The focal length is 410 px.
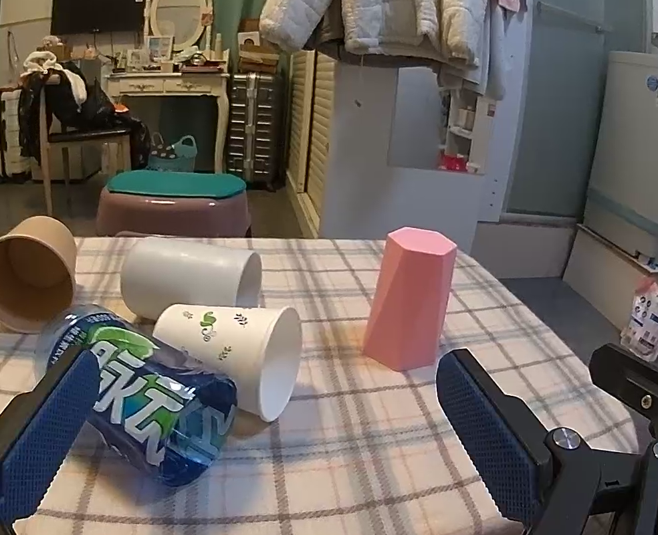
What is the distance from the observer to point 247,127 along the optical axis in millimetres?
2281

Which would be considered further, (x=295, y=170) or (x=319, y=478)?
(x=295, y=170)

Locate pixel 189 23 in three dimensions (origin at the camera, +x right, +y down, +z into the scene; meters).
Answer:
(-0.873, -1.599, 2.243)

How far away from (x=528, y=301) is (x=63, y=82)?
2.20m

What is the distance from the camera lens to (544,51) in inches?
52.02

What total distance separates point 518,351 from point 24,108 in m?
2.05

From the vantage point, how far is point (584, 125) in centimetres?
148.0

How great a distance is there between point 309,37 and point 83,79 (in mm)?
1353

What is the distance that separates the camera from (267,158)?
2413 millimetres

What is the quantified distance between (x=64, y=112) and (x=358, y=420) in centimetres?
188.7

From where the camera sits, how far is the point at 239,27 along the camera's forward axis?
92.34 inches

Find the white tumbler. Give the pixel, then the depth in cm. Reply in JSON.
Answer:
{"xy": [188, 285], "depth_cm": 29.2}

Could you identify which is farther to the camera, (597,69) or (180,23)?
(180,23)

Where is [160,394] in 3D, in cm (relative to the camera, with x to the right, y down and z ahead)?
(-7.5, 6.0, 17.2)

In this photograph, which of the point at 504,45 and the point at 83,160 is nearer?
the point at 504,45

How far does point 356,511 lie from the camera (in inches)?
7.76

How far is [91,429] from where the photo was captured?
0.693 ft

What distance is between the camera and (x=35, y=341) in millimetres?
270
